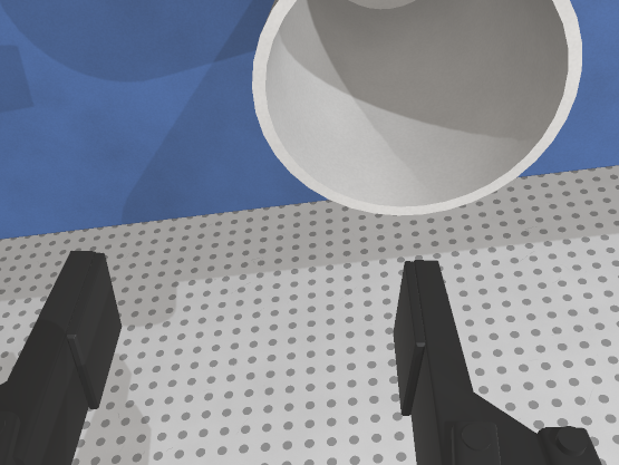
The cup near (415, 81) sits 21.4 cm from the camera.
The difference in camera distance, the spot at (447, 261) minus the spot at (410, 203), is 40.1 cm.
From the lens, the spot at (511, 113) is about 17.9 cm away.
